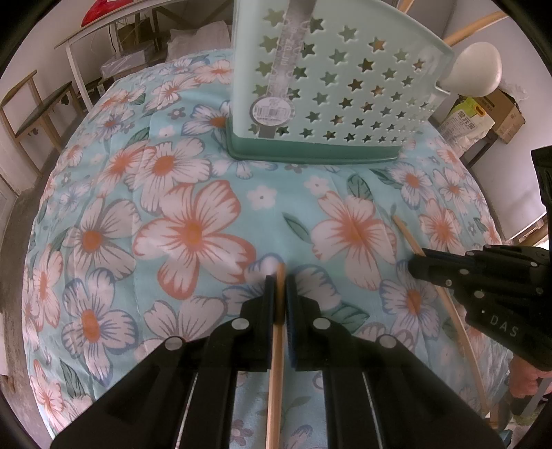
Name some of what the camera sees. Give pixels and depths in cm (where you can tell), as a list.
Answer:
- white ladle [476, 69]
- wooden chopstick [276, 380]: 8.9 cm
- cardboard box [504, 114]
- floral tablecloth [193, 228]: 11.7 cm

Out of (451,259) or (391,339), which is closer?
(391,339)

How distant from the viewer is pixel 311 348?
6.8cm

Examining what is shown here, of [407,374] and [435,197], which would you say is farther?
[435,197]

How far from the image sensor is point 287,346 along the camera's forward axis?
3.97 inches

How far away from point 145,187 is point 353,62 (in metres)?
0.150

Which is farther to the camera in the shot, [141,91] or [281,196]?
[141,91]

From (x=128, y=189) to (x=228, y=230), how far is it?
0.265 ft

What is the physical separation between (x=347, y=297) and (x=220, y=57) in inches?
12.98

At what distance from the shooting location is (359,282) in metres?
0.120

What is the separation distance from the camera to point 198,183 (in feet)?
0.423

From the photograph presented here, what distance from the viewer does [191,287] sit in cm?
10.5

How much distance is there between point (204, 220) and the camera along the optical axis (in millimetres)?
120

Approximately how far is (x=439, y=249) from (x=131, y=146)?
0.929 feet

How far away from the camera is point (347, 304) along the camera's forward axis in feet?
0.372

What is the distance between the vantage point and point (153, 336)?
91 mm

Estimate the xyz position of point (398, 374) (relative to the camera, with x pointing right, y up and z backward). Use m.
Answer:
(0.039, -0.045, -0.048)

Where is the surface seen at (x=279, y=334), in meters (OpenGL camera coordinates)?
(0.002, -0.052, -0.100)
